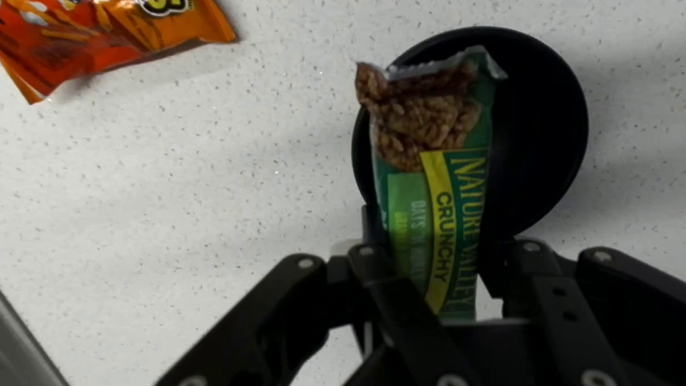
Estimate depth: the green wrapped granola bar at <431, 157>. No need to be exact.

approximately 14 centimeters

I'd like to know the distance between the bowl at <540, 129> and the point at <258, 154>. No need to be exact.

approximately 18 centimeters

What's the z-distance of the bowl at <540, 129> from the camera? No need to be exact.

approximately 23 centimeters

Find the distance between the green wrapped granola bar at <431, 157> and the point at <313, 99>. No need to be exact.

approximately 14 centimeters

Need to know the nearer one: the point at <455, 251> or the point at <258, 154>.

the point at <455, 251>

Tell me how much more distant the point at <281, 249> is than the point at <313, 99>. No need to be exact.

approximately 5 centimeters

Between the point at <297, 182> and the point at <455, 251>, how far is it? No need to be exact.

approximately 16 centimeters

distance camera the point at <395, 243>
No need to be exact.

approximately 15 centimeters

